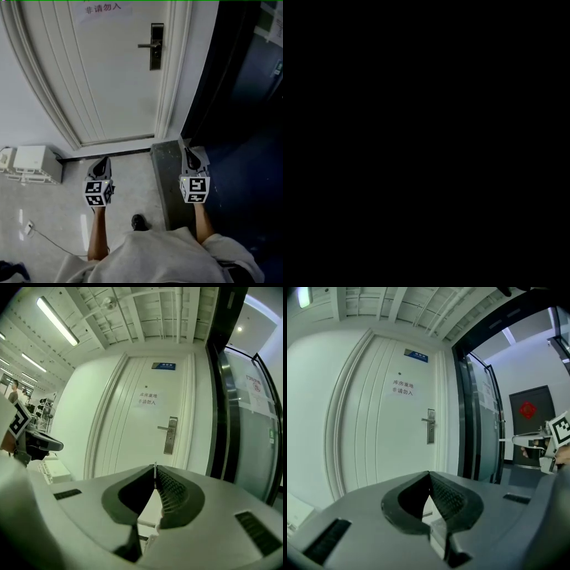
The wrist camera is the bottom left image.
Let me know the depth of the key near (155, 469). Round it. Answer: 10 cm
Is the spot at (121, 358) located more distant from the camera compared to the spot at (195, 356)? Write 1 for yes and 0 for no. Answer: 1
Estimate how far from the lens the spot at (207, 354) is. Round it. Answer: 72 cm
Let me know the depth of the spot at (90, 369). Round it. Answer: 127 cm
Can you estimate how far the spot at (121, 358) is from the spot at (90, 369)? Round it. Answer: 66 cm
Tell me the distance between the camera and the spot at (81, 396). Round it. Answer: 113 cm
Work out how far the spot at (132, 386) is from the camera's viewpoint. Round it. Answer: 94 cm
